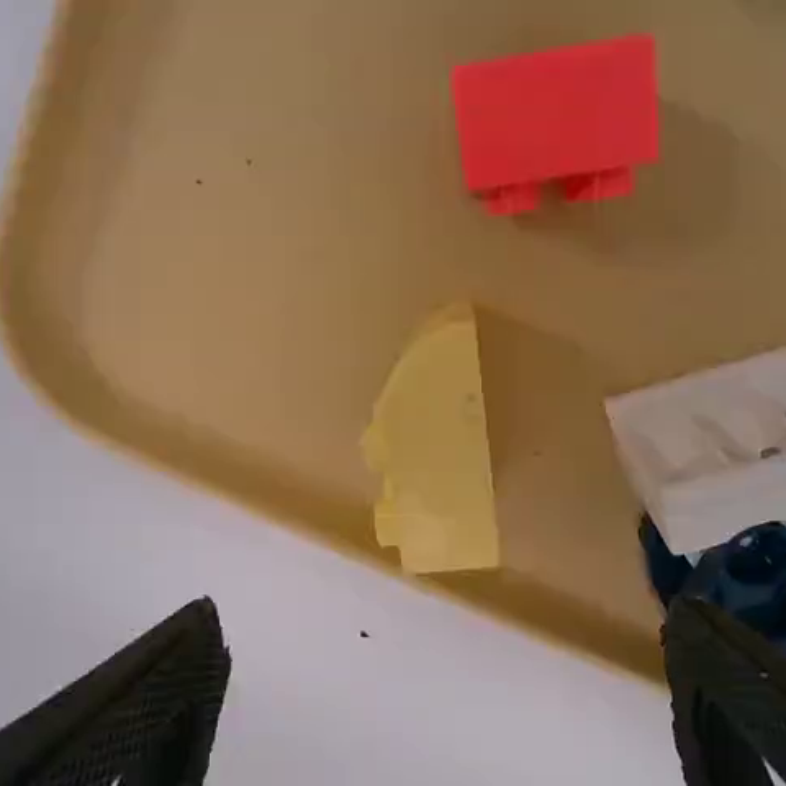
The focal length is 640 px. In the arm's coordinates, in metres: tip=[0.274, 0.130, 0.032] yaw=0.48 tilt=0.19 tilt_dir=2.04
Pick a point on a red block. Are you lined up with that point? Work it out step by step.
Red block: pixel (557, 120)
Going straight down, the gripper lands at: (445, 524)
Offset right in the picture ≈ 0.019 m
Offset up in the picture ≈ 0.076 m
Picture right, in the arm's axes = (cos(yaw), sin(yaw)) = (cos(0.48), sin(0.48)) = (0.887, 0.462)
Picture up, in the arm's axes = (-sin(yaw), cos(yaw)) = (-0.462, 0.887)
Move = offset right × picture right + offset up × picture up = 0.019 × (0.887, 0.462) + 0.076 × (-0.462, 0.887) = (-0.018, 0.076) m
New position = tip + move = (0.274, 0.130) + (-0.018, 0.076) = (0.256, 0.206) m
Length of the move = √((-0.018)² + 0.076²) = 0.078 m
Lined up (within 0.02 m)? 0.078 ≥ 0.02, so no
